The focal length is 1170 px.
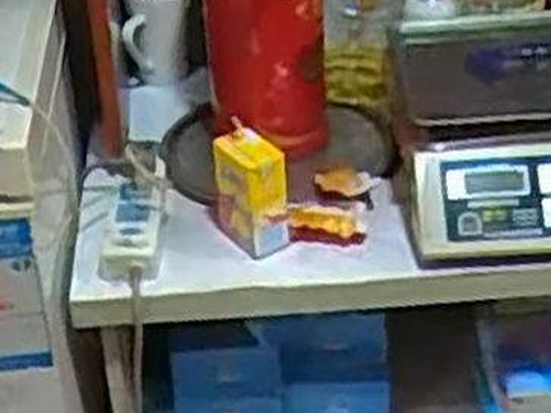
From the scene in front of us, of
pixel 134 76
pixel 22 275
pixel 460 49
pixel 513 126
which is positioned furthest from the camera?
pixel 134 76

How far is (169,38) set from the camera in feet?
4.56

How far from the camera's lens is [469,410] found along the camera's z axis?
128.5cm

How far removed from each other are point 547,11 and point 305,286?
16.28 inches

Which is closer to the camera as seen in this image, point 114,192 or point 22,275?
point 22,275

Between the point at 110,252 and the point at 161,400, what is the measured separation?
0.27 metres

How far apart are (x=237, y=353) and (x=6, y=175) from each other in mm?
390

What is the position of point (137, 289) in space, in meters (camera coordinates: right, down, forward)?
(-0.127, 0.076, 1.079)

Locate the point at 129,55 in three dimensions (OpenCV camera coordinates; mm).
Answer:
(-172, -178, 1372)

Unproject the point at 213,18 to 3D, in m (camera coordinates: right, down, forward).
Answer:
(-0.068, -0.207, 1.286)

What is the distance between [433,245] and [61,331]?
13.64 inches

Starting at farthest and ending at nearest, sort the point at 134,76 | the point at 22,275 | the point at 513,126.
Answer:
the point at 134,76 → the point at 513,126 → the point at 22,275

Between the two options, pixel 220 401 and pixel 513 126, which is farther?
pixel 220 401

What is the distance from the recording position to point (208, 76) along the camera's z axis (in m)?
1.33

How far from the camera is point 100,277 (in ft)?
3.60

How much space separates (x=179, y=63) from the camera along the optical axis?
1.40 metres

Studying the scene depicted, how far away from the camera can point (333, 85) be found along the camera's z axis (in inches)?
54.16

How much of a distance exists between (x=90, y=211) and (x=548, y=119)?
451 mm

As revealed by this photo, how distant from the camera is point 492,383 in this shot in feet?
4.09

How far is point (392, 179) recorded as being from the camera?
47.25 inches

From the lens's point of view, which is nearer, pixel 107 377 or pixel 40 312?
pixel 40 312

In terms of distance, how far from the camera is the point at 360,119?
132.1cm

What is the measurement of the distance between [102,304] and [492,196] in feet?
1.21
